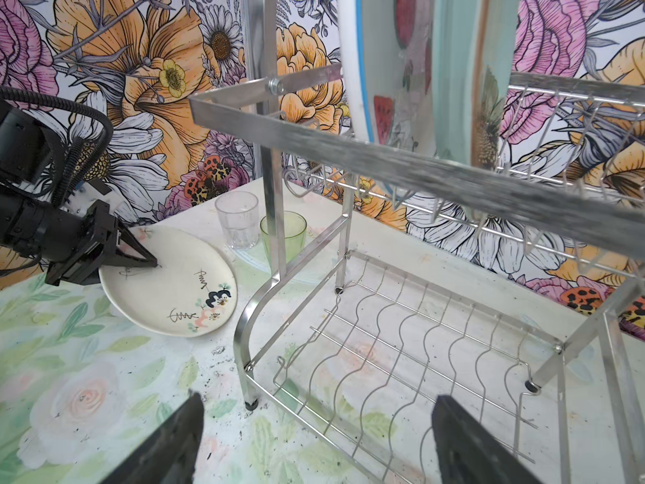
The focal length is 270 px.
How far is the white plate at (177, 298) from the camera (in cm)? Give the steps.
Actual size ≈ 17.2 cm
Opposite edges: (139, 325), (205, 242)
Size in pixels = √((205 − 139)² + (325 − 242)²) = 106 px
Depth = focal length × actual size / size in pixels = 270 × 17.2 / 106 = 43.8 cm
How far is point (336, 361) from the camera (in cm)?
39.7
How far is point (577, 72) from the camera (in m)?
0.390
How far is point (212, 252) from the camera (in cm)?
48.9
